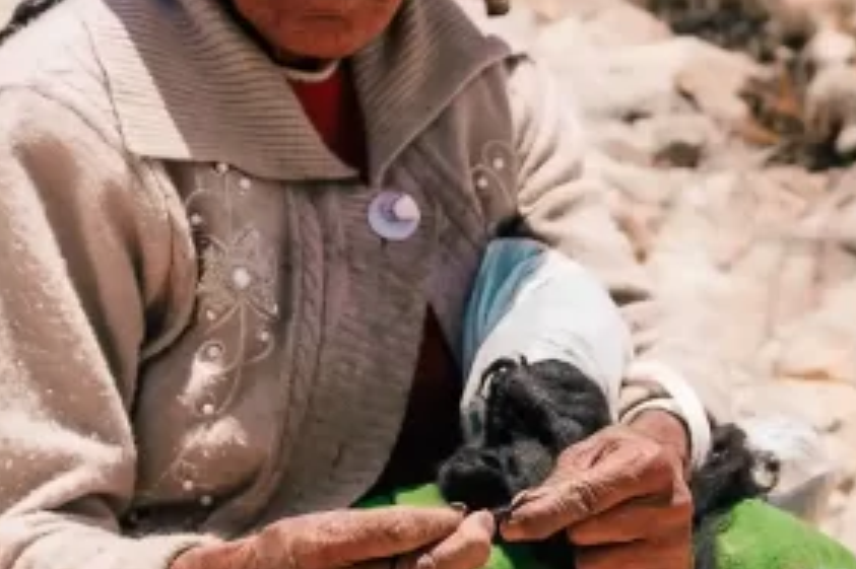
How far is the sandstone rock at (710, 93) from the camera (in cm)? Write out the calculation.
Opposite edges: (722, 48), (722, 132)
Physical size ≈ 20.7 cm
Size in pixels = 132 − 48 = 84 px
Focal length ≈ 2190 px
Distance from the camera = focal length × physical size / size in pixels = 2190 × 20.7 / 84 = 539.7 cm
